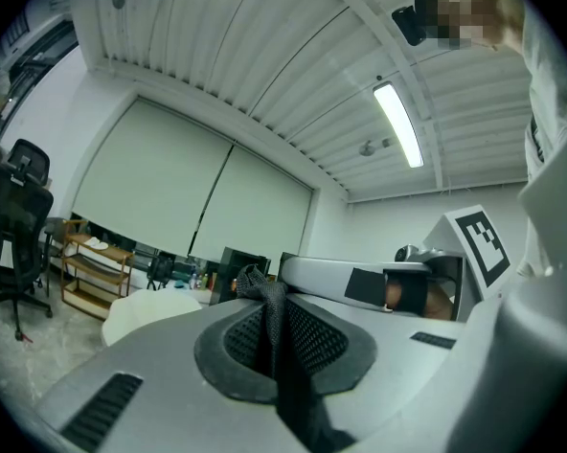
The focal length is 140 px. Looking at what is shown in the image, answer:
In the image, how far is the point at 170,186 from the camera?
1.415 m

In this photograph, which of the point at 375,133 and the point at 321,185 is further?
the point at 321,185

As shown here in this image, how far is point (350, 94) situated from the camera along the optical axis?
110.8cm

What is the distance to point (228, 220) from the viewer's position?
72.17 inches

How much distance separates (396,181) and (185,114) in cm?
353.9

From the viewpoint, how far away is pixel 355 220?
290.2cm

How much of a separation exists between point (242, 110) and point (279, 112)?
20.81 inches

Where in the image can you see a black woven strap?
[277, 334]

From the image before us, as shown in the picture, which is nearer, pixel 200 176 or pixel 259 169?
pixel 200 176

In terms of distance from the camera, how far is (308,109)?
1.449m

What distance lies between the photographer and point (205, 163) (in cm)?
164.7

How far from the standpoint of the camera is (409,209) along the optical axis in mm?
2153

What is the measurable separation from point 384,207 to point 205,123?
3.398 meters

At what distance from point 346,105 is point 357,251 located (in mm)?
2452

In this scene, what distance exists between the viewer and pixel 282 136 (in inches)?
78.45

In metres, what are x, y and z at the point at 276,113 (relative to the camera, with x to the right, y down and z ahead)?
(-0.091, -1.496, 1.608)

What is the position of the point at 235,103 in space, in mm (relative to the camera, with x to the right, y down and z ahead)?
(-649, -1653, 1527)
